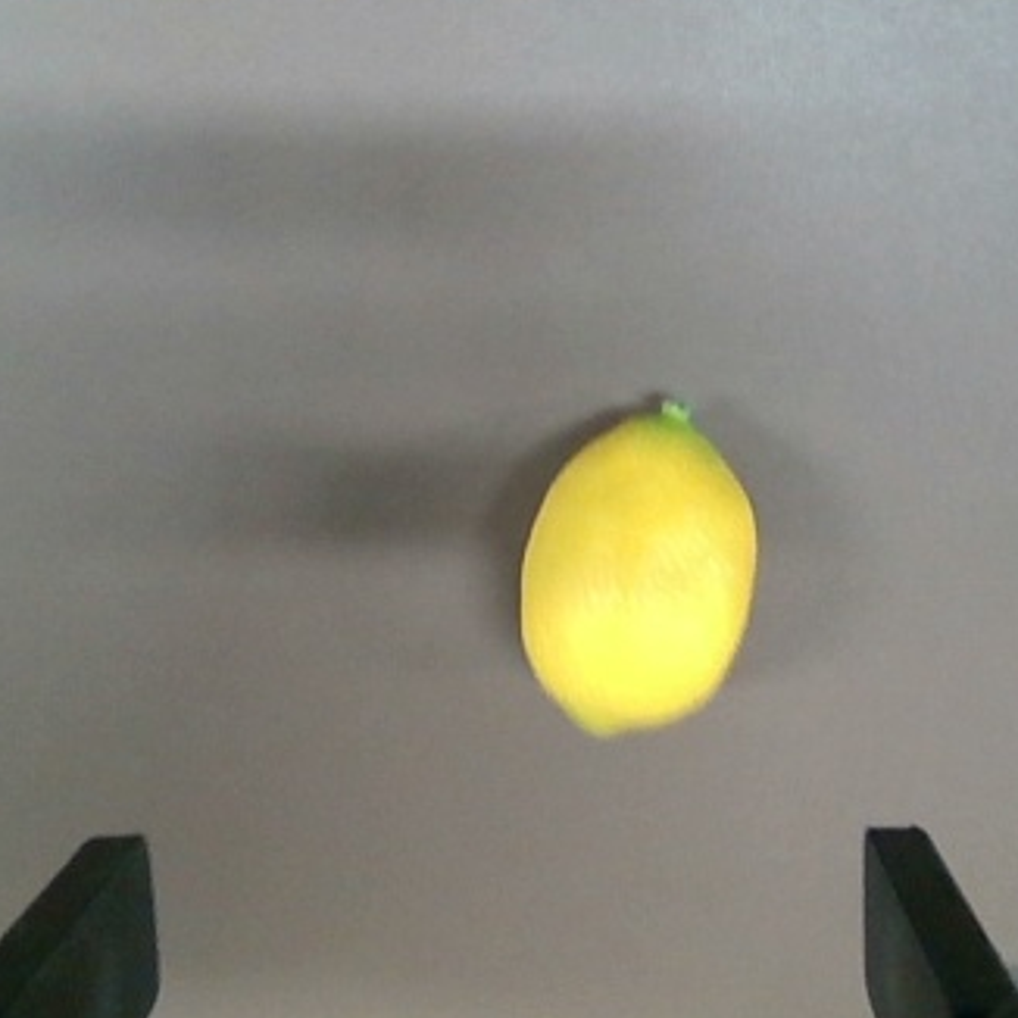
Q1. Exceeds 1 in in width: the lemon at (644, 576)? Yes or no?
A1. yes

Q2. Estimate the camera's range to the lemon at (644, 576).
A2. ~27.8 cm

